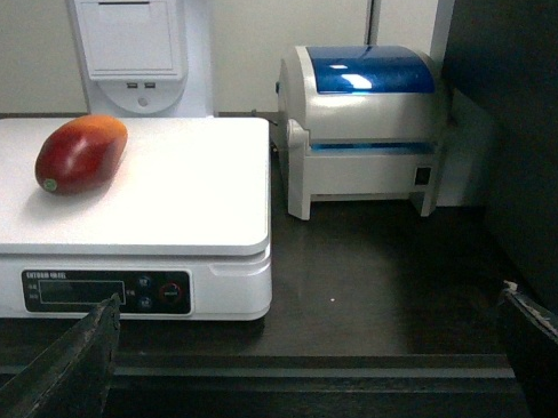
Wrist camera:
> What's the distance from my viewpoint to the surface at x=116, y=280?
346 mm.
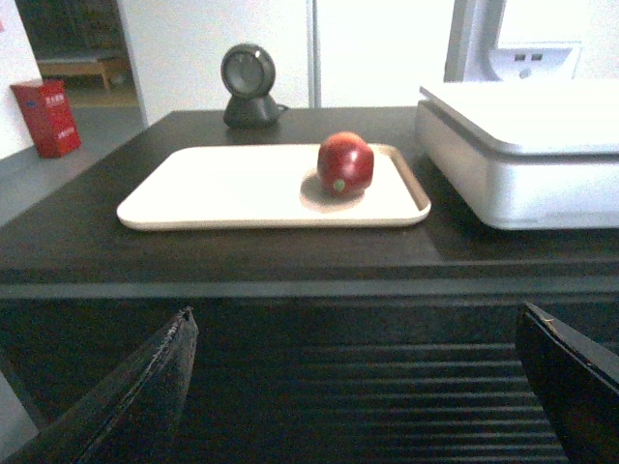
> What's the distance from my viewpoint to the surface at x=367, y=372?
356 mm.
